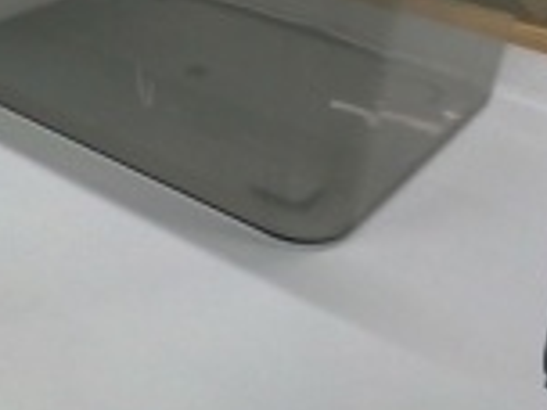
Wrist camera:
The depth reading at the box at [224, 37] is 233 mm.
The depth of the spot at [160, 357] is 214 mm.
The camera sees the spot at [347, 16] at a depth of 217 mm.
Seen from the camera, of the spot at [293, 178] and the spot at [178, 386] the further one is the spot at [293, 178].
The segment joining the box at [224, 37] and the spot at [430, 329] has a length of 105 mm.
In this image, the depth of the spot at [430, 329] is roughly 235 mm.
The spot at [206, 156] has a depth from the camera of 260 mm.
